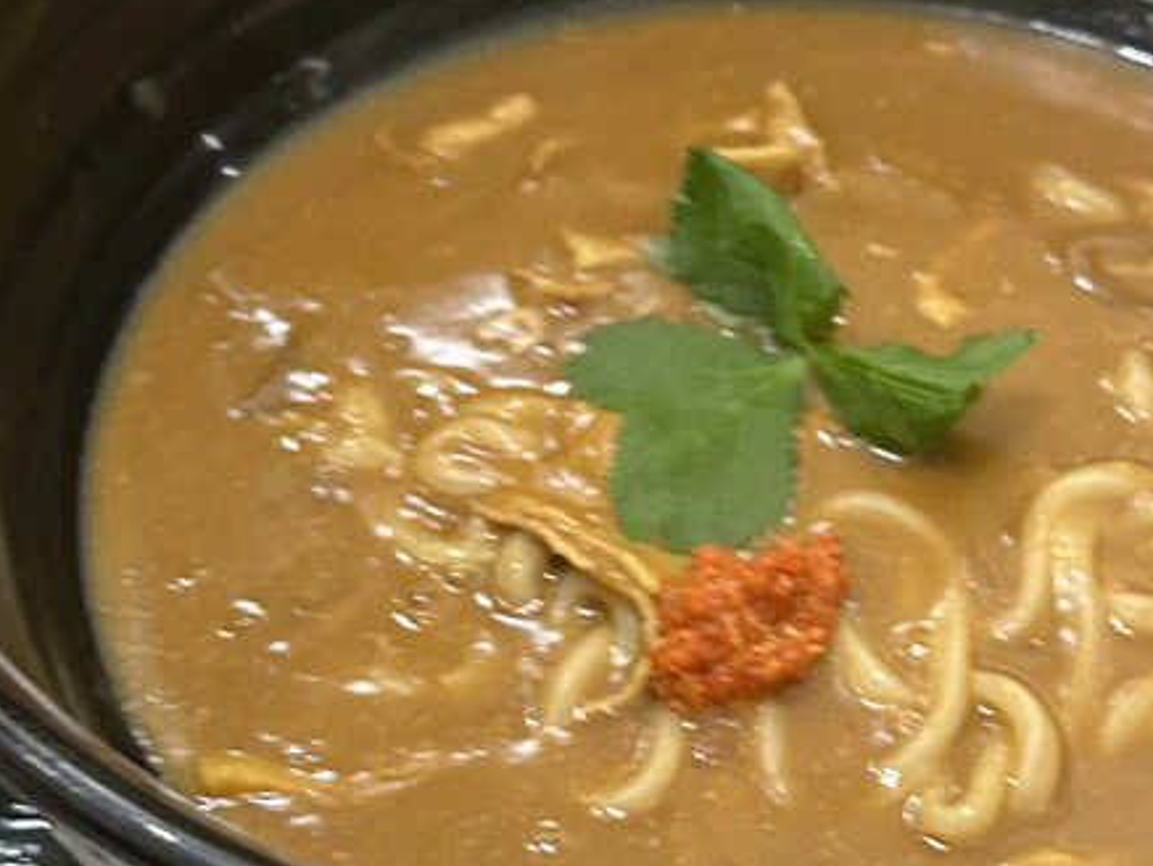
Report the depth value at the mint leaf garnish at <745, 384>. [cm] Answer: It's roughly 46.6 cm from the lens.
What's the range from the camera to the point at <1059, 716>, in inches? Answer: Roughly 17.1 in.
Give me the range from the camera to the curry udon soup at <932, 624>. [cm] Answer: It's roughly 44.5 cm from the lens.
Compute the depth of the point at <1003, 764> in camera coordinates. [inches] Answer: Looks like 16.9 in.
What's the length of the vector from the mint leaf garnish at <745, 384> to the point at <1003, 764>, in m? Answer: It's about 0.069 m.
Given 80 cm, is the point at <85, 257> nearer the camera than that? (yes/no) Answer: Yes.
